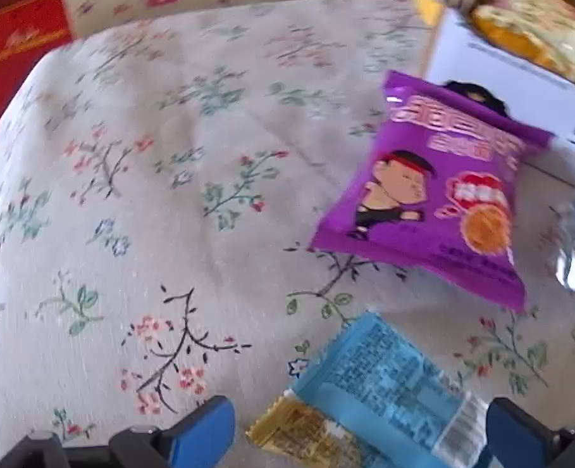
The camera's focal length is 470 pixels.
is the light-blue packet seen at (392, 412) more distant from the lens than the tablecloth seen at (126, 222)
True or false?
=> false
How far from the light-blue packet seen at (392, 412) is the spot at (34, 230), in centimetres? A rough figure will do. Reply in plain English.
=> Straight line: 19 cm.
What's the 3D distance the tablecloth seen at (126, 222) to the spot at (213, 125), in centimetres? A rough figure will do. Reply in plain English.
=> My estimate is 7 cm.
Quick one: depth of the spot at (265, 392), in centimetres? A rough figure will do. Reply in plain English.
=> The camera is 17 cm from the spot at (265, 392).
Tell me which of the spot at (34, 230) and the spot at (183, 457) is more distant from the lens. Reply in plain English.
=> My answer is the spot at (34, 230).
